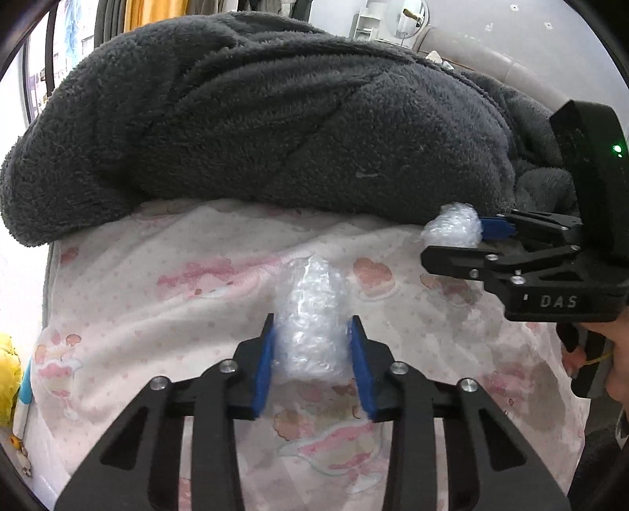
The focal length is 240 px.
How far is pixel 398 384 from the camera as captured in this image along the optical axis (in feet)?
0.227

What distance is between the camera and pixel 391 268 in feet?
0.541

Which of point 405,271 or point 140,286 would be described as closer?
point 140,286

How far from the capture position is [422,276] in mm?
167

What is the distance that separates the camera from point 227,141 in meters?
0.141

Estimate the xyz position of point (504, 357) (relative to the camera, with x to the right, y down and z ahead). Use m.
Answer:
(0.140, 0.071, 0.124)

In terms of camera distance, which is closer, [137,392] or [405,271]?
[137,392]

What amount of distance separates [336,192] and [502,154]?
18.3 cm

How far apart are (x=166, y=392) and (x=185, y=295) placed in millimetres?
67

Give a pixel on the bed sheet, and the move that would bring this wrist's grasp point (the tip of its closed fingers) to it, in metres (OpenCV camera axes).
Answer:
(165, 299), offset (-0.081, -0.013, -0.016)

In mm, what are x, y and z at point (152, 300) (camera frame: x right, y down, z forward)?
(-90, 23, 113)

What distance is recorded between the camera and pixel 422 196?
6.75 inches

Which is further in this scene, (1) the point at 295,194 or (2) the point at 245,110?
(1) the point at 295,194

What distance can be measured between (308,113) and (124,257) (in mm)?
157

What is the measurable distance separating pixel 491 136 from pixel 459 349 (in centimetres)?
19.6

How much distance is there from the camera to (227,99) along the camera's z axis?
123 mm

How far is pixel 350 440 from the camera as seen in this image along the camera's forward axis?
87mm

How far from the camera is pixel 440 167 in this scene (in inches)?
6.14
